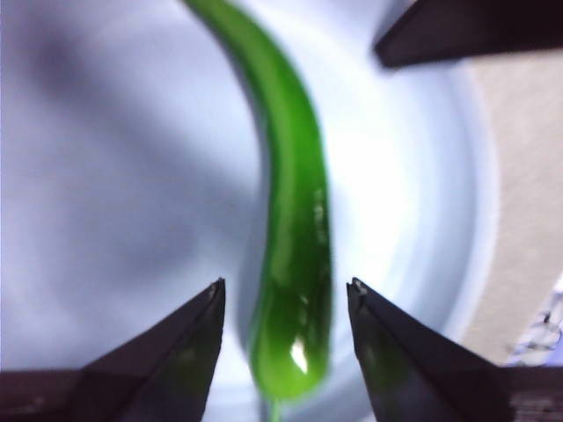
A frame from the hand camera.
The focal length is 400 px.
### Which of these two is further from the camera: pixel 194,353, pixel 548,196?
pixel 548,196

### Let me know the depth of pixel 496,90. Use cm. A rough figure will do.
28

### Distance from camera to pixel 500,284: does it exceed 10 cm?
yes

### Q: distance between pixel 216,321 and pixel 496,90? Use cm. A rough figure will do.
26

### what depth is pixel 107,402 at
Use cm. A rough figure will do.
6

### Which is nearer in depth, pixel 216,321 or pixel 100,402?
pixel 100,402

### In three-dimensional space, how far apart are pixel 548,196 and pixel 107,402? Use cm. A rough figure will do.
30

